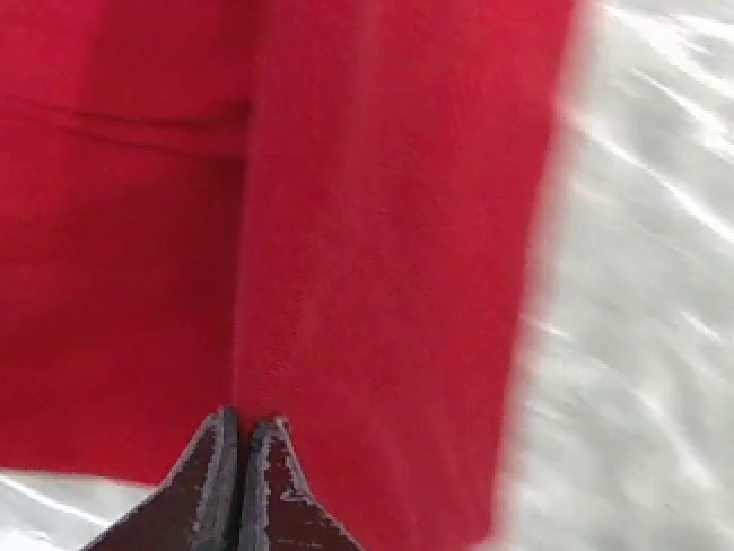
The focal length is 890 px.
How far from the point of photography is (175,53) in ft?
0.955

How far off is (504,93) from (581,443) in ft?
0.417

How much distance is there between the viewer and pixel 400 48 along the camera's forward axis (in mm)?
304

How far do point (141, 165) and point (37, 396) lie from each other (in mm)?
81

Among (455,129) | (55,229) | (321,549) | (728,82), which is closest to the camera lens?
(321,549)

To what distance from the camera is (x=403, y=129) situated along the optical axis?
30.3 cm

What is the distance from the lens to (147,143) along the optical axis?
286mm

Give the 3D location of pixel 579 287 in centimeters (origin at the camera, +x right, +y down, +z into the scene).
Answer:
(7.5, 0.5, 32.6)

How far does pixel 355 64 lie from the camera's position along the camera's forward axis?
29.7cm

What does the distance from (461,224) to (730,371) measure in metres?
0.118

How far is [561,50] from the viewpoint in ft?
1.083

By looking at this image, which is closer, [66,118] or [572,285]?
[66,118]

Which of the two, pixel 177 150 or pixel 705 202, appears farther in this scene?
pixel 705 202

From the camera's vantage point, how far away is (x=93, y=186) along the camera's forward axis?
0.279m

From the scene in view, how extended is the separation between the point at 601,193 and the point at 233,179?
134 mm

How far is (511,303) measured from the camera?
12.51 inches

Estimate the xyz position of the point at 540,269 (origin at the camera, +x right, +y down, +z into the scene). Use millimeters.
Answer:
(61, -2, 323)

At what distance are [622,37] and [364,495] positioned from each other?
0.626 ft

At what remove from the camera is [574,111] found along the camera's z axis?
331 millimetres

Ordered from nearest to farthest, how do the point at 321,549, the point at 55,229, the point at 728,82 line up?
the point at 321,549
the point at 55,229
the point at 728,82

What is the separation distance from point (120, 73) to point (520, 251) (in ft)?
0.490

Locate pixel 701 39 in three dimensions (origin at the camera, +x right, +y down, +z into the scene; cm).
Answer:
(12.3, -8.7, 34.5)
